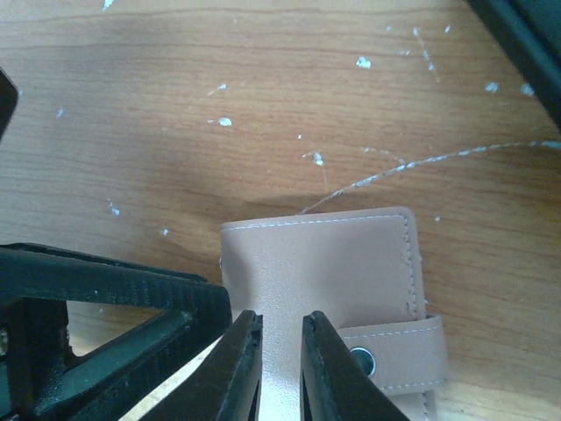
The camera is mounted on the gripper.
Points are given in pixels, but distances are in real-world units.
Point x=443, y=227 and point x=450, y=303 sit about 0.029 meters from each other.
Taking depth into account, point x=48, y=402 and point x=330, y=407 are 0.087 meters apart.
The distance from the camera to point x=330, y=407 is 0.052 meters.
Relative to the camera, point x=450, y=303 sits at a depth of 0.129 meters.
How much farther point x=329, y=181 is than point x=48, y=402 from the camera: 0.053 meters.
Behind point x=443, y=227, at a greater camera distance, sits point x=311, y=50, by 0.024 meters.
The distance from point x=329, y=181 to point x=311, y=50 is 0.062 meters.
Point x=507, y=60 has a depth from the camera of 0.134 meters.
